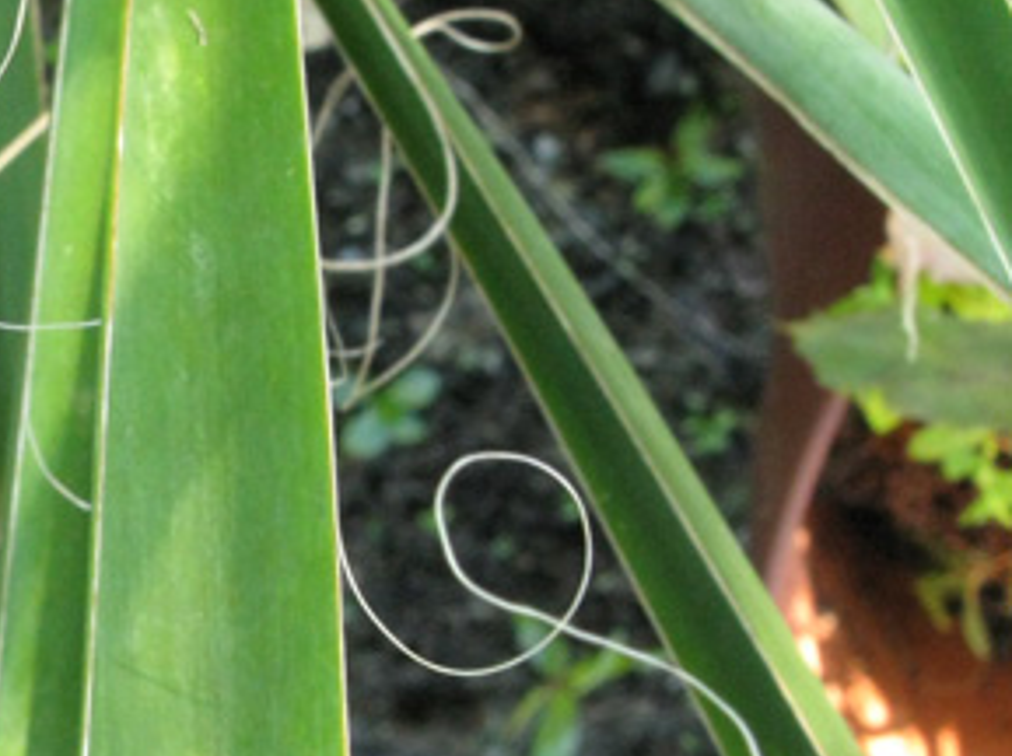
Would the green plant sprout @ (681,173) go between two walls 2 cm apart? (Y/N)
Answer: N
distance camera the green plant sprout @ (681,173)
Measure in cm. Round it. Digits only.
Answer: 88
